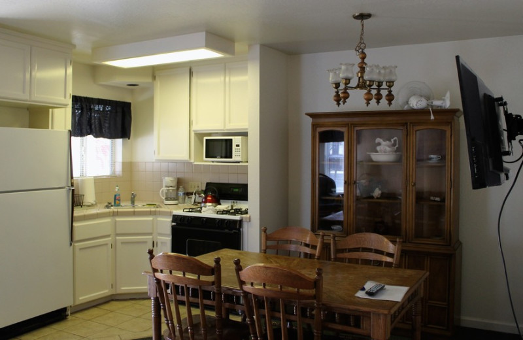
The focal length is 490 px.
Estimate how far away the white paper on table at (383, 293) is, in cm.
237.1
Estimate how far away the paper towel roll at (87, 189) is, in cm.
488.3
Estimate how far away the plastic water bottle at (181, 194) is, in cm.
519.9
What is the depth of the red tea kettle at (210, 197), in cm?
493.4
